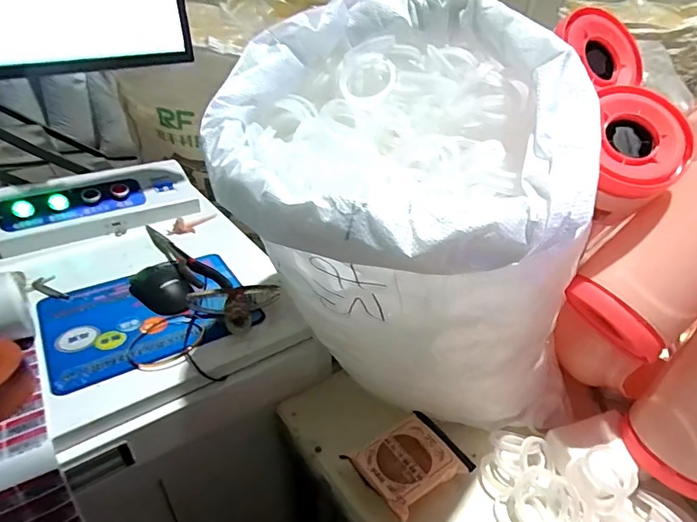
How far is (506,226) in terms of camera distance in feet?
0.992

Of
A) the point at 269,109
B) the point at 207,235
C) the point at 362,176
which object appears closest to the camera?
the point at 362,176

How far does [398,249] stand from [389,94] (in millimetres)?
267

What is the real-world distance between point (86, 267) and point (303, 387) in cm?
43.1

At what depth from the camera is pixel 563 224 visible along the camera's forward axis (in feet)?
1.025

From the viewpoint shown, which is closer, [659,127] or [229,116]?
[229,116]

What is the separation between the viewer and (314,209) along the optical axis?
0.325m

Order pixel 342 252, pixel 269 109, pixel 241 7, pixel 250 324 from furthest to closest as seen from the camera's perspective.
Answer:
pixel 241 7, pixel 250 324, pixel 269 109, pixel 342 252

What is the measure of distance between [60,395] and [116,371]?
59mm

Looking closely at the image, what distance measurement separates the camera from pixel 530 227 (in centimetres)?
30.2

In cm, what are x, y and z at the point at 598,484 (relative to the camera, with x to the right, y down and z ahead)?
(29.8, 26.7, 50.0)

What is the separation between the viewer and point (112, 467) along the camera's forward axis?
0.514 meters

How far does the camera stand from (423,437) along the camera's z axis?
569 mm

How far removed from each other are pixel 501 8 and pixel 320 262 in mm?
329

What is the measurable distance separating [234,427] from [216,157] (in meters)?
0.376

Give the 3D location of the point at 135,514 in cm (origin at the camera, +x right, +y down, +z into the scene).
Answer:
(-27.9, 33.5, 58.8)

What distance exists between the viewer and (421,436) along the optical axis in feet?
1.871

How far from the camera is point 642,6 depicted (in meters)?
2.086

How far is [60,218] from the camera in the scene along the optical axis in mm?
786

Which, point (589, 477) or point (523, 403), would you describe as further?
point (523, 403)

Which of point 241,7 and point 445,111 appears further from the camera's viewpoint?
point 241,7

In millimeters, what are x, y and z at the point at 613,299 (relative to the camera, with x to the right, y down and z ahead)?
(308, 44, 497)

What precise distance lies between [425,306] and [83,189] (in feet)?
2.251
